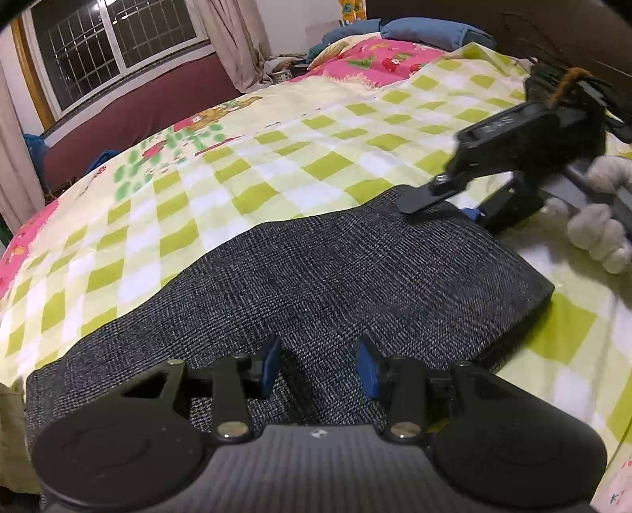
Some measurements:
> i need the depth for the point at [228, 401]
2.8 inches.
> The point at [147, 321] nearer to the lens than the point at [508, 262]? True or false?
False.
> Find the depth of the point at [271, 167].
16.3 inches.
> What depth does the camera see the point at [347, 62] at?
32.2 inches.
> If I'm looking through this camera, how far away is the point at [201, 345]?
6.5 inches.
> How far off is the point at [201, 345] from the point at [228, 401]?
4.2 inches.
